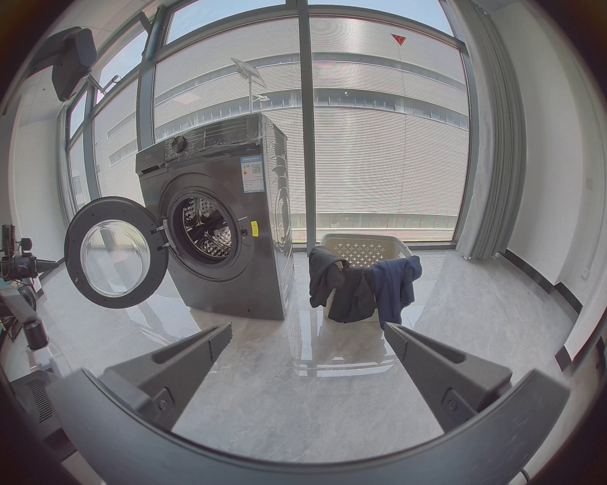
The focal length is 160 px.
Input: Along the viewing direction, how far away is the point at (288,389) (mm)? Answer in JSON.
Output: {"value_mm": 460}
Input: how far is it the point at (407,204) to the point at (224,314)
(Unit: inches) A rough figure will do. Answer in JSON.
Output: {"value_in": 62}
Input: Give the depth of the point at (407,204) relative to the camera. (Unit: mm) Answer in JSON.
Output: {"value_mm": 1248}
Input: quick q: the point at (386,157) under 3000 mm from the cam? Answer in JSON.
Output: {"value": true}
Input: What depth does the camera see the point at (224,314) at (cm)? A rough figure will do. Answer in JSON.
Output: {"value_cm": 77}
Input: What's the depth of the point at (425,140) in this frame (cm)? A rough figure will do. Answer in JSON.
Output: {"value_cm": 100}
